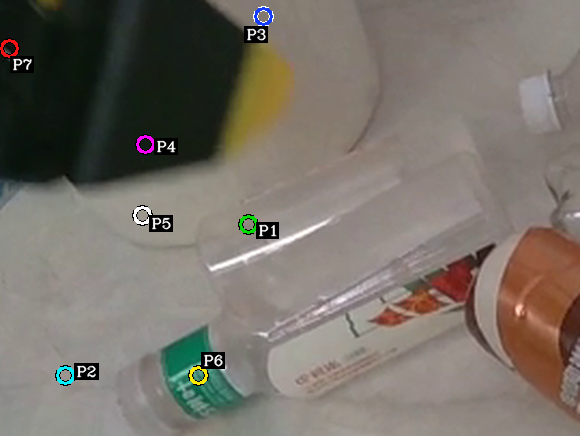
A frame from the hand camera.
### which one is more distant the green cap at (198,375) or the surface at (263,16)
The surface at (263,16)

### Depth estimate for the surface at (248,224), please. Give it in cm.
About 44.0 centimeters

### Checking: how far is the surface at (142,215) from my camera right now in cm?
About 52.7 centimeters

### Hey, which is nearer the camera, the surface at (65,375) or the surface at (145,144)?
The surface at (145,144)

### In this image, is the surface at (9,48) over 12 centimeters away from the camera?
Yes

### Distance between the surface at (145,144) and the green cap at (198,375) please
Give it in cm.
About 19.9 centimeters

